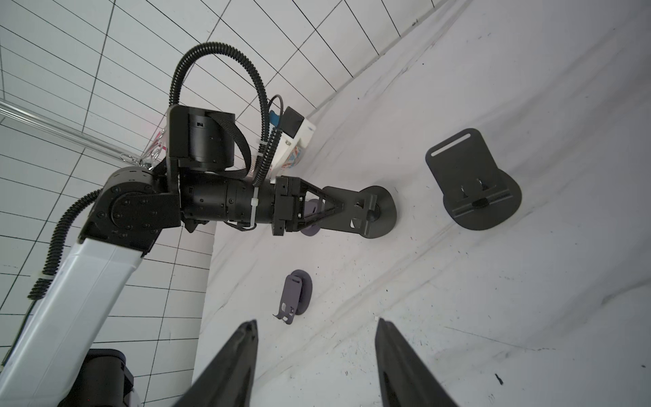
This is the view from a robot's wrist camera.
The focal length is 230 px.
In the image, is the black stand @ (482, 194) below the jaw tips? no
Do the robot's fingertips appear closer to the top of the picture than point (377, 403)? yes
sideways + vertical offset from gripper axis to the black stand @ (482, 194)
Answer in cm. 19.0 cm to the right, 2.0 cm down
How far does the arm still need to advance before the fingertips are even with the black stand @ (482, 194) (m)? 0.178 m
